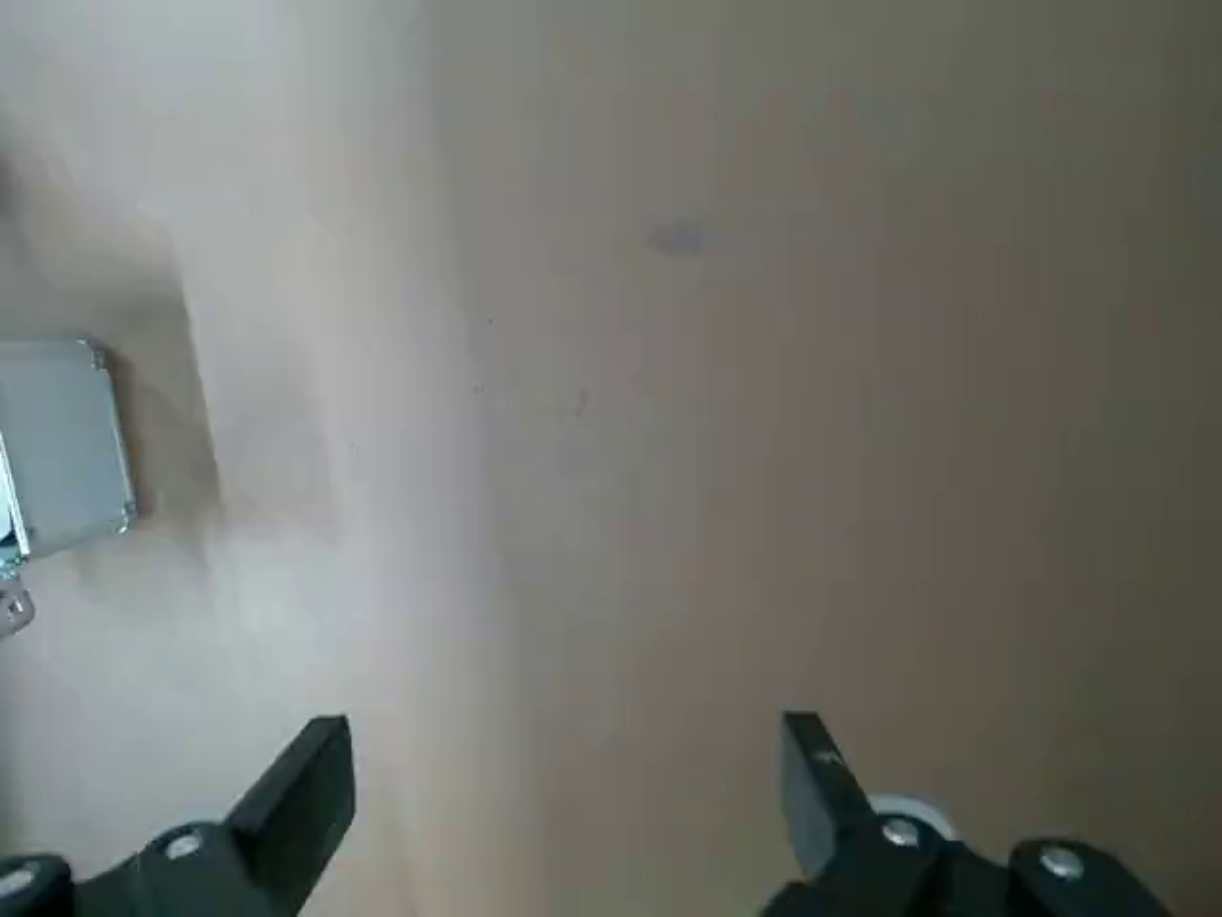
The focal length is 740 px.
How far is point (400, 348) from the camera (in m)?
0.60
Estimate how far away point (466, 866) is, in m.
0.67
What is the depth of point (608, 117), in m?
0.56
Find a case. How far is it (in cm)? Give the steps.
Pixel: (58, 449)
Edges: (68, 337), (68, 547)
Size in pixels = 547 - 337 = 210 px
True size ~ 16.5 cm
Depth = focal length * true size / size in pixels = 740 * 16.5 / 210 = 58.1 cm
